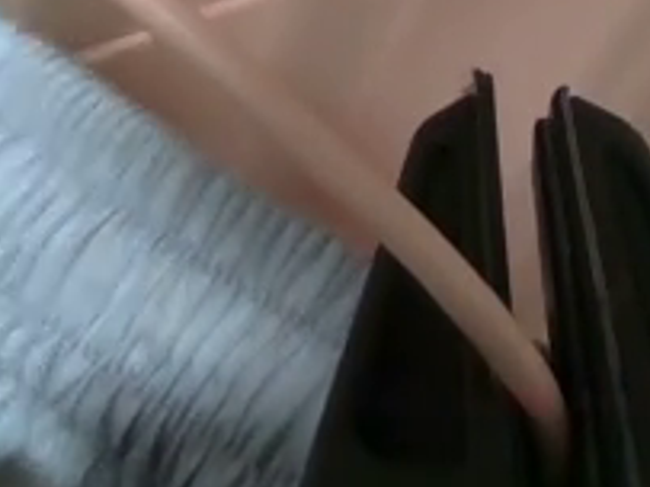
Quick one: depth of the spot at 613,43? A rough figure will do.
726 mm

What distance is the spot at 497,20 from the camera at? A rough figure will do.
724 mm

The spot at 584,24 is how far from the camera? A rough figure will do.
714 mm

How far does the spot at 645,43 lie from the point of view of this shot? A rough figure will do.
722 mm

what is distance between the spot at 645,43 and the spot at 539,56
A rough figure will do.
76 mm

Quick one: depth of the spot at 539,56? A rough figure will do.
745 mm

